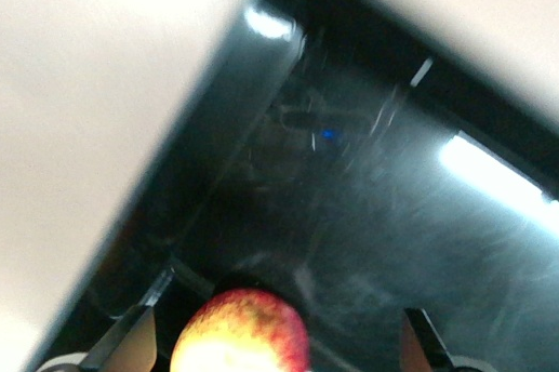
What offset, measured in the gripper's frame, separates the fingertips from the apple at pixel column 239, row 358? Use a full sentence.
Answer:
From the current fingertip position, the apple at pixel column 239, row 358 is reached by moving 14 millimetres to the left, 7 millimetres down and 7 millimetres back.
